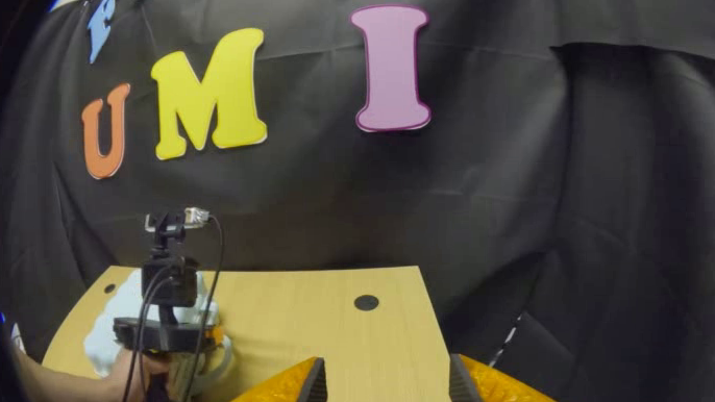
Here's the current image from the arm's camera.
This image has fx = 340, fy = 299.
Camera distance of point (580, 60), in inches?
28 in.
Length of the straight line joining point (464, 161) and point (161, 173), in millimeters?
794 mm.
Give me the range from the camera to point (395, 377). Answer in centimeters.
51 cm.
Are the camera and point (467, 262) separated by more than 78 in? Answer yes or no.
No.
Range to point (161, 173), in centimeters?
82 cm.
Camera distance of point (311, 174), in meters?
0.83 m.
